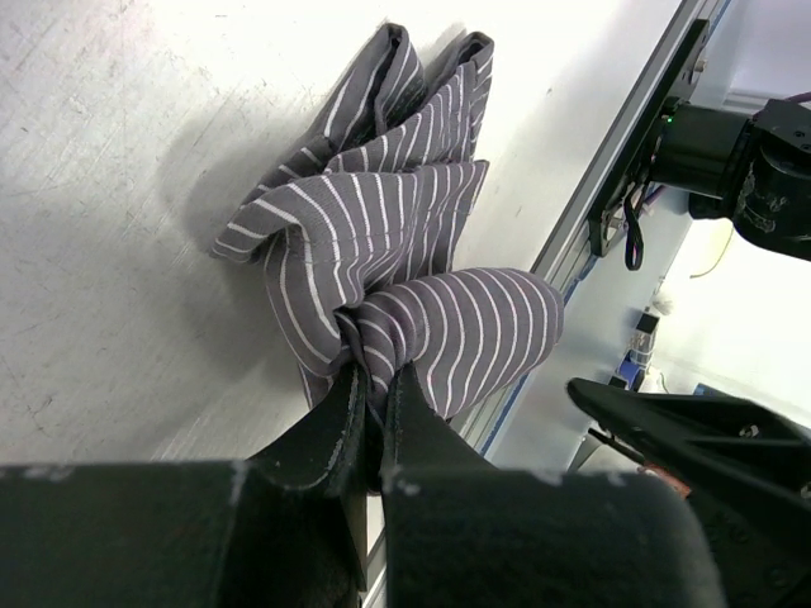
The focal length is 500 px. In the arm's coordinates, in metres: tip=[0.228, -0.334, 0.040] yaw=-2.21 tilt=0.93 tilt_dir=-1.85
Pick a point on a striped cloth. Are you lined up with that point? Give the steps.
Striped cloth: at (352, 224)
Going straight down, the gripper lands at: (318, 328)
Offset right in the image ~ -0.003 m
Offset up in the image ~ 0.045 m
Image right, in the arm's axes = (cos(yaw), sin(yaw)) = (cos(-2.21), sin(-2.21)) = (-0.597, -0.803)
Image up, in the arm's axes = (-sin(yaw), cos(yaw)) = (0.803, -0.597)
Move = offset right * image right + offset up * image up = -0.003 * (-0.597, -0.803) + 0.045 * (0.803, -0.597) = (0.038, -0.024) m
New position = tip + move = (0.228, -0.334) + (0.038, -0.024) = (0.266, -0.358) m
Distance to move = sqrt(0.038**2 + (-0.024)**2) = 0.045 m
Lined up (within 0.02 m)? 0.045 >= 0.02, so no
